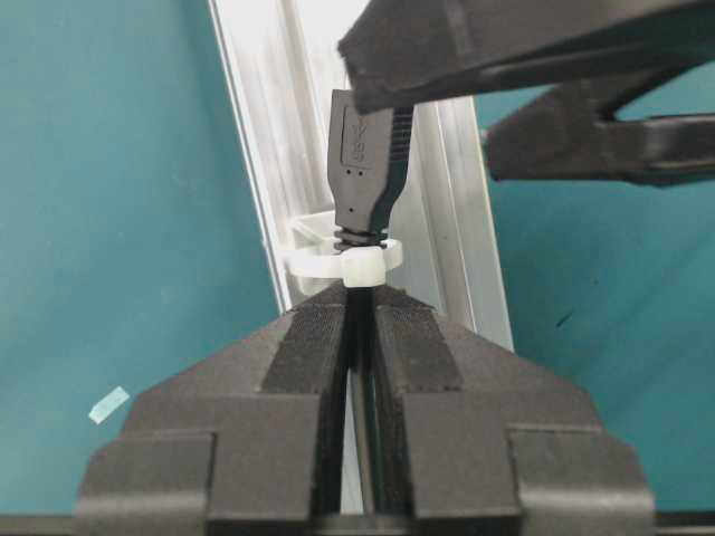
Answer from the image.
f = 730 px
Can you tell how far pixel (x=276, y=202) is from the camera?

7.3 in

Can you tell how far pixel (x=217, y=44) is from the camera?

7.7 in

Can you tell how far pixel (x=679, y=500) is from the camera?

10.0 in

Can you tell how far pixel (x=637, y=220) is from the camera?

9.2 in

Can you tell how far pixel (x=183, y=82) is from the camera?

7.7 in

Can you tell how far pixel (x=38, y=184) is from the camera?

7.6 in

